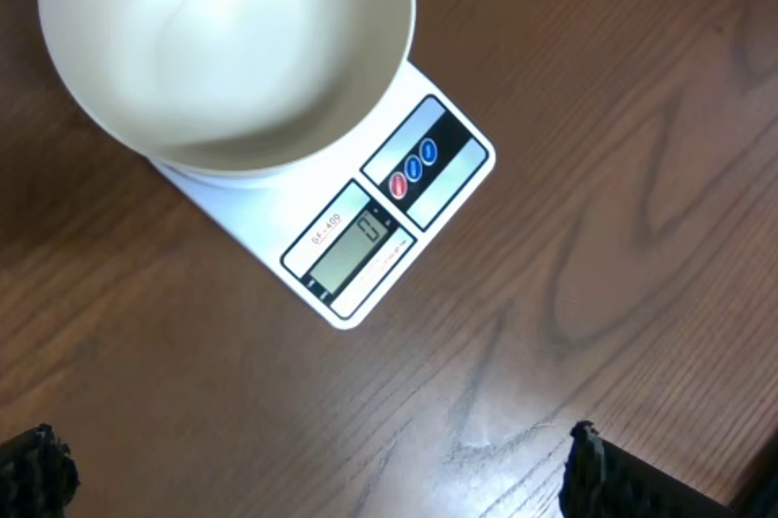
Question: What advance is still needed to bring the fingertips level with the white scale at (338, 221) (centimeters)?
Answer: 22.8 centimeters.

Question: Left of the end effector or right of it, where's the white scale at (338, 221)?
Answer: Right.

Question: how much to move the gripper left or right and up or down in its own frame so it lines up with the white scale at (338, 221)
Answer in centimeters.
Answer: Right 1.1 centimeters, down 3.6 centimeters.

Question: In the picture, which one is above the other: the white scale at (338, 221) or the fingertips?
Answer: The white scale at (338, 221).

